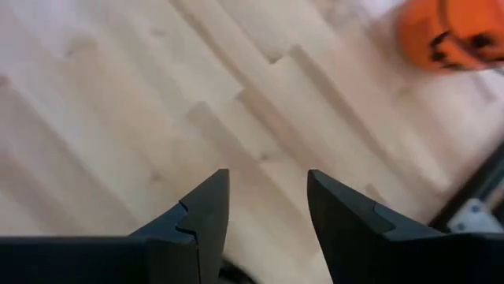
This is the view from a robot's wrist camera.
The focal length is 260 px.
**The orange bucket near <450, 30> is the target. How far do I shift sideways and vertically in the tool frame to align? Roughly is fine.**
0.18 meters to the right, 0.07 meters up.

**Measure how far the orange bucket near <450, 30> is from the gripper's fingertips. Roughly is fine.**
0.25 meters.

